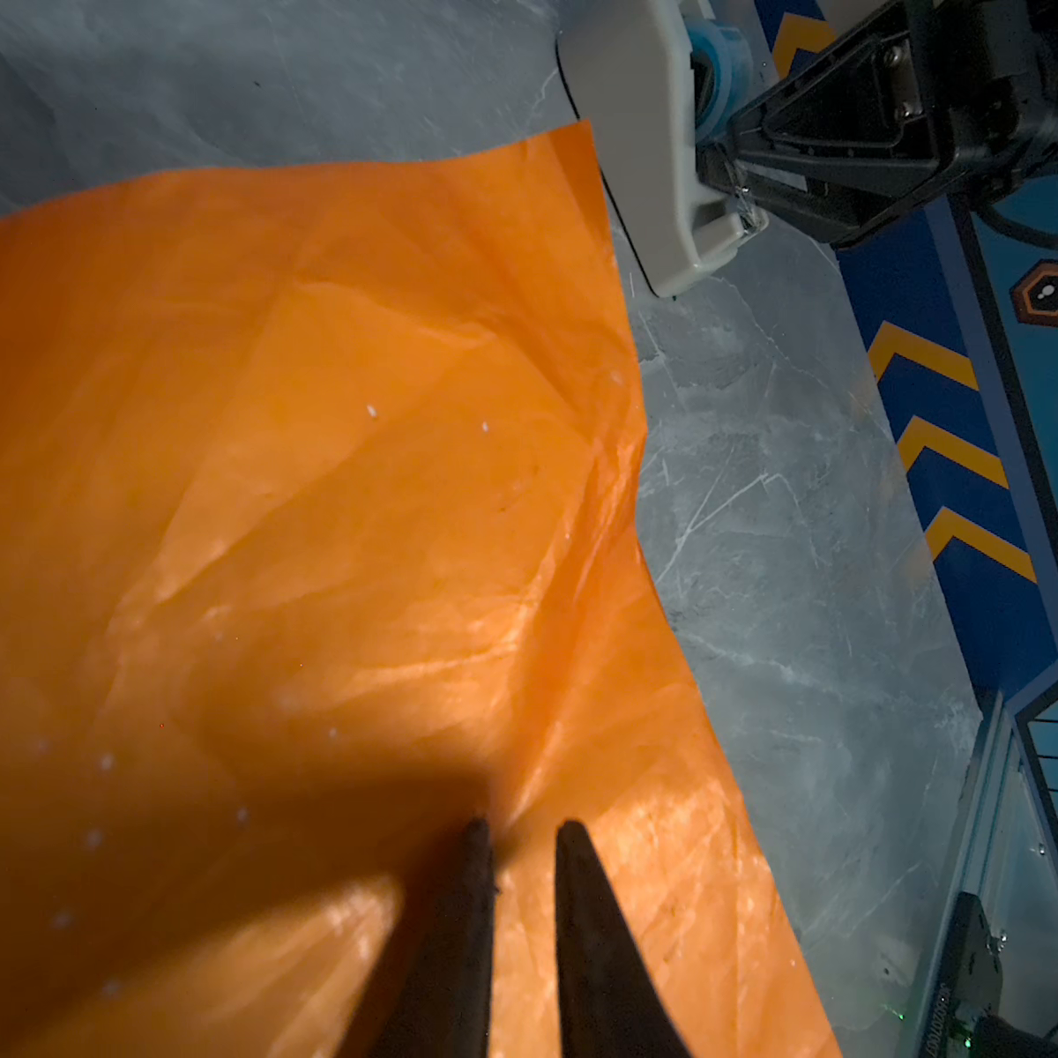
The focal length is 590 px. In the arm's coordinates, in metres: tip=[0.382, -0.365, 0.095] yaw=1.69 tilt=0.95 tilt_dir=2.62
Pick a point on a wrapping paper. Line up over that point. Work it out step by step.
Wrapping paper: at (302, 589)
Spot straight below the gripper: (523, 852)
Error right in the image ~ -0.039 m
Error up in the image ~ 0.036 m
Image right, in the arm's axes = (cos(yaw), sin(yaw)) = (cos(1.69), sin(1.69)) = (-0.119, 0.993)
Image up, in the arm's axes = (-sin(yaw), cos(yaw)) = (-0.993, -0.119)
Move = error right * image right + error up * image up = -0.039 * (-0.119, 0.993) + 0.036 * (-0.993, -0.119) = (-0.031, -0.043) m
Goal = tip + move = (0.382, -0.365) + (-0.031, -0.043) = (0.351, -0.408) m
Length of the move = sqrt((-0.031)**2 + (-0.043)**2) = 0.053 m
Already lined up (within 0.02 m)? 0.053 >= 0.02, so no
